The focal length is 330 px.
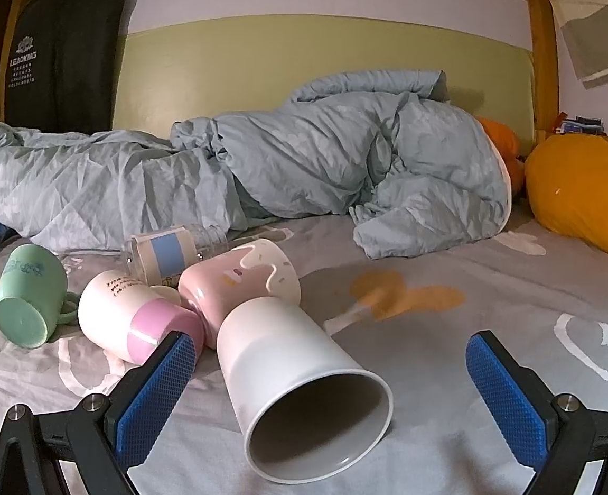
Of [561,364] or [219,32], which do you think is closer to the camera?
[561,364]

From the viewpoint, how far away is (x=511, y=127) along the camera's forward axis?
94.1 cm

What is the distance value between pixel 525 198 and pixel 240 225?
0.755m

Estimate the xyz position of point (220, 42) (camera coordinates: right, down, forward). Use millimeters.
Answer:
(-265, -612, 813)

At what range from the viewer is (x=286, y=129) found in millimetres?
609

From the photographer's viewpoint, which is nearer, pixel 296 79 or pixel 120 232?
pixel 120 232

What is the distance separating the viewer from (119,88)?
827mm

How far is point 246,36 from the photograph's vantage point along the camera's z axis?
2.667ft

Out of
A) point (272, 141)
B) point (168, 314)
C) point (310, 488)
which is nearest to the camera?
point (310, 488)

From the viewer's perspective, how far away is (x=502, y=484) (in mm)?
119

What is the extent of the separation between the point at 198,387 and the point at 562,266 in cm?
51.3

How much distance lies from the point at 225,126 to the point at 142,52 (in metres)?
0.536

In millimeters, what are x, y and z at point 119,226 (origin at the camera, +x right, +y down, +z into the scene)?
(-316, -33, 487)

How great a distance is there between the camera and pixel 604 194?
1.335 feet

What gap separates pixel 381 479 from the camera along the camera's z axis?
0.144m

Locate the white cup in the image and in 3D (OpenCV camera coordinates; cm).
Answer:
[300, 376], at (-0.2, 5.8, 13.8)

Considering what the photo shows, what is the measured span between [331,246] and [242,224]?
0.164m

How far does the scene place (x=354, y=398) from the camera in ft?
0.612

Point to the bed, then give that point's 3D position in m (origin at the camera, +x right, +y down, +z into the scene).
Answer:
(596,294), at (0.379, 0.066, 0.291)
